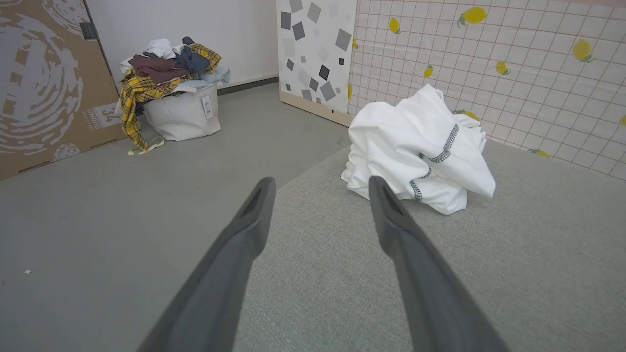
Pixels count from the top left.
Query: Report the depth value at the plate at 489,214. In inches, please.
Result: plate not visible
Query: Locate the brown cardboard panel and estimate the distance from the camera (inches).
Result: 43,83, 35.8 in
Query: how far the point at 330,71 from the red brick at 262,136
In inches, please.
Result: red brick not visible
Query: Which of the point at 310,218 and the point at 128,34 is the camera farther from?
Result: the point at 128,34
